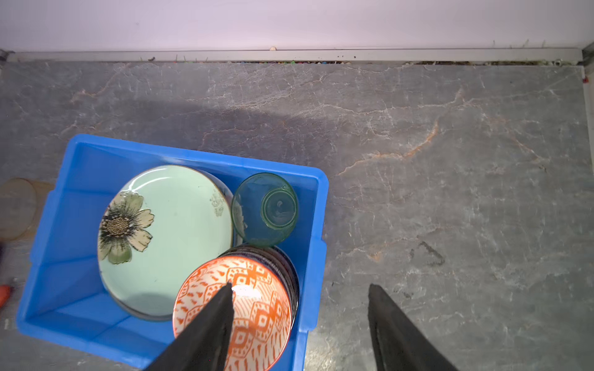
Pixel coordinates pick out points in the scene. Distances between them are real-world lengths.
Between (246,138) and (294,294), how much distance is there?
0.249m

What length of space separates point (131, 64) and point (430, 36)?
565 millimetres

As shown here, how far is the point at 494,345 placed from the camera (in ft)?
0.946

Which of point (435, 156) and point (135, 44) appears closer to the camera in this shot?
point (435, 156)

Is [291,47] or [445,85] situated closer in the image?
[445,85]

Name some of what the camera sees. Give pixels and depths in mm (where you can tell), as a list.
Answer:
- green glass cup (266,208)
- pale green flower plate (174,231): 320 mm
- orange-white bowl (257,308): 210 mm
- blue plastic bin (64,225): 287 mm

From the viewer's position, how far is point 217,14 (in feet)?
1.132

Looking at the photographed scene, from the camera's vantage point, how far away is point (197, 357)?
0.071 m

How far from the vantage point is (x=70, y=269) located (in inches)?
11.87

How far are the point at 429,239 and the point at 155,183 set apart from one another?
42.8 cm

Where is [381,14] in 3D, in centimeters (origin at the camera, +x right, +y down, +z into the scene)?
(12.6, -23.8, 32.4)

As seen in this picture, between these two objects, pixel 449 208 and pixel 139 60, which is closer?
pixel 449 208

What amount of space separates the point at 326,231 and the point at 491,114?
0.316m

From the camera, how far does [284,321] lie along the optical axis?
210mm

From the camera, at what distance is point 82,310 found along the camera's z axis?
0.298m

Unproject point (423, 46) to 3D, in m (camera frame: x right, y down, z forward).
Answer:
(0.219, -0.220, 0.371)

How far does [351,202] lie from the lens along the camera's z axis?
13.18 inches

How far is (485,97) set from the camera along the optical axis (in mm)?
338
